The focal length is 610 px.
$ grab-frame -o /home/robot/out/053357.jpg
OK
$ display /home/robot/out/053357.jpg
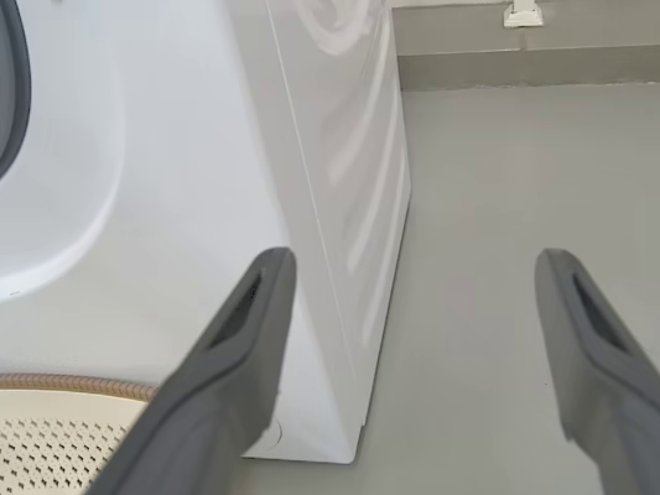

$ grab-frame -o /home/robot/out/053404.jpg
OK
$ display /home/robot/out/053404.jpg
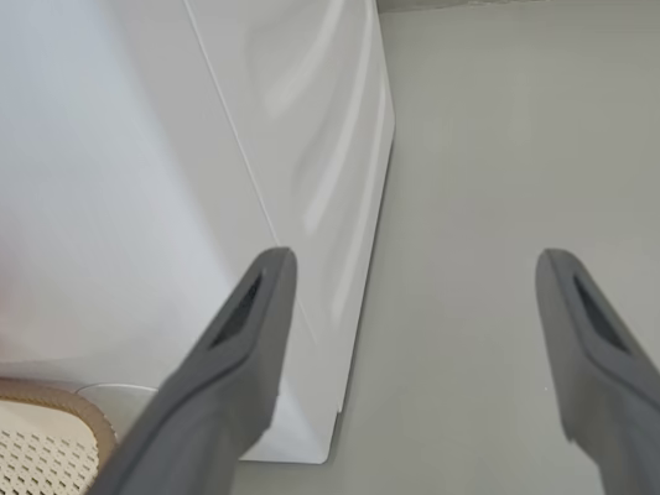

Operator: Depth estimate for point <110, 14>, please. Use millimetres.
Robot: 216
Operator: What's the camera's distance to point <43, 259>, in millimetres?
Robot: 318
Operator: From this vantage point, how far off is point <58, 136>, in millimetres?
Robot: 255
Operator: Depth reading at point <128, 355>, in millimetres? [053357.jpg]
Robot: 495
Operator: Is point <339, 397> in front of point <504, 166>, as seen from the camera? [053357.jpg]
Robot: yes
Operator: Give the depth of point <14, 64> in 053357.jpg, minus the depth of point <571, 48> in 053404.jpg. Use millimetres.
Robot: -456
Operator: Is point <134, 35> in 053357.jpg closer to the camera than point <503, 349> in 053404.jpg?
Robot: yes
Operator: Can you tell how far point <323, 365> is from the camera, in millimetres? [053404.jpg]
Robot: 435
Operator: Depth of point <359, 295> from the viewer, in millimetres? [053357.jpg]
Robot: 557
